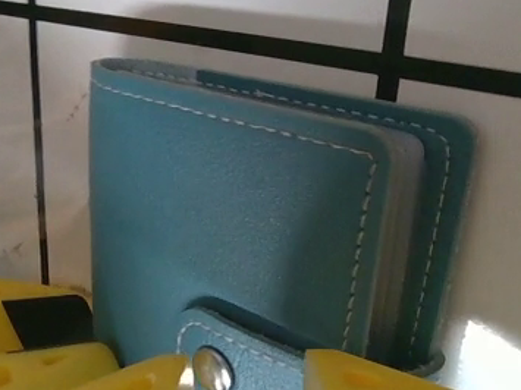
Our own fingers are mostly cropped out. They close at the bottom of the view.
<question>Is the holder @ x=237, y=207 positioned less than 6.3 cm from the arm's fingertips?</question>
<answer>yep</answer>
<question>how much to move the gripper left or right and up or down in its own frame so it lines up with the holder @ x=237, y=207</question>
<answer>left 0.1 in and up 0.9 in</answer>
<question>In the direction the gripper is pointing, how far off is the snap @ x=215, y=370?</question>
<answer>0.5 in</answer>
